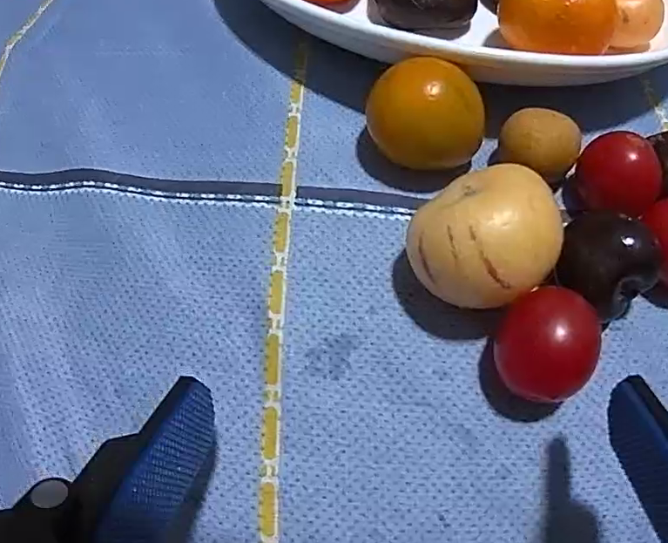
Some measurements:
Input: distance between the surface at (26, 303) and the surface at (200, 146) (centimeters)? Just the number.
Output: 8.3
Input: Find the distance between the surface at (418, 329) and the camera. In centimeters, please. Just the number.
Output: 15.1
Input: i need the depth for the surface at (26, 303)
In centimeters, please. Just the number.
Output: 15.6
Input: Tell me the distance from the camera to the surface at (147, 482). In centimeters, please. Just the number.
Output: 9.0
